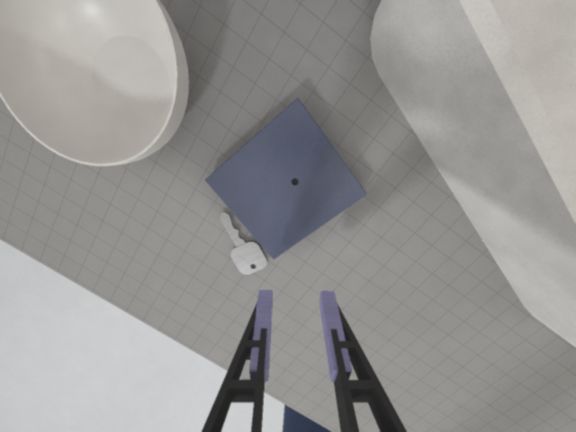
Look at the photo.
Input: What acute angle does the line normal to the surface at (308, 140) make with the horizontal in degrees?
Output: 90
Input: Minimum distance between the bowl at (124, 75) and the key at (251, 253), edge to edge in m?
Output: 0.051
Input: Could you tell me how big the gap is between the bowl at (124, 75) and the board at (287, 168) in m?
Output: 0.027
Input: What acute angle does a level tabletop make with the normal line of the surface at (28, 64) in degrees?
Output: 25
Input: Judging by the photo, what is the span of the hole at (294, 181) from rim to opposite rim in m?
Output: 0.004
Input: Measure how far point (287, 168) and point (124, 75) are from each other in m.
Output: 0.109
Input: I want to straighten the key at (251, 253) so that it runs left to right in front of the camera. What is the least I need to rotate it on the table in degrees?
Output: 64
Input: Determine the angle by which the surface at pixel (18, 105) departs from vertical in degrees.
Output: 3
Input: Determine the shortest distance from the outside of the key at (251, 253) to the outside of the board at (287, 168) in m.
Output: 0.005
